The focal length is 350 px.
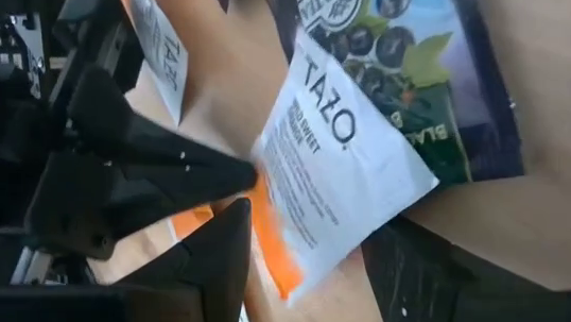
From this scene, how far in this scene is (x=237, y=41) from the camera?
0.14 metres

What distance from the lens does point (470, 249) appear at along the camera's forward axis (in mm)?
92

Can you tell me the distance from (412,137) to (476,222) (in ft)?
0.09

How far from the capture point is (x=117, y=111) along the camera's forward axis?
137 millimetres

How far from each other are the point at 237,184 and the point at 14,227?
0.08m

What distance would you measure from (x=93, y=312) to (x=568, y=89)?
0.09 meters

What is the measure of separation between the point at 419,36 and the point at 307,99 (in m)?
0.04

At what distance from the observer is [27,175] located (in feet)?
0.41

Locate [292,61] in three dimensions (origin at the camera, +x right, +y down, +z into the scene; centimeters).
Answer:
(0.2, -3.5, 11.9)

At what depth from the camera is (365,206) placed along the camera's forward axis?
0.334 feet

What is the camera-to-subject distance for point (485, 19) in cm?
7.8

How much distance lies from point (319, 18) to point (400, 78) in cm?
3.3

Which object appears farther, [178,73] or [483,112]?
[178,73]

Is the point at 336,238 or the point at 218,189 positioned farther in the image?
the point at 218,189

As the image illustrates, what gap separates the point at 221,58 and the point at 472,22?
103 mm

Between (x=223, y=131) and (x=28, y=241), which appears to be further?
(x=223, y=131)

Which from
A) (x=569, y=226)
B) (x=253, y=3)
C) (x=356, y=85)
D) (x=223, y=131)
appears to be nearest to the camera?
(x=569, y=226)

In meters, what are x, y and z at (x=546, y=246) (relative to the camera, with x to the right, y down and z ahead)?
(0.059, 0.019, 0.079)

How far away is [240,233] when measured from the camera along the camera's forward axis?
83mm

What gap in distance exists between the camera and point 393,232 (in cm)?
8.3

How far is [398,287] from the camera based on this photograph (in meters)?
0.08

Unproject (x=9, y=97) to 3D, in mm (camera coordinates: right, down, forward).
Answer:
(-104, -24, 124)

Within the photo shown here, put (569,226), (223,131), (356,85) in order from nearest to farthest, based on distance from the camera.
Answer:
(569,226) < (356,85) < (223,131)
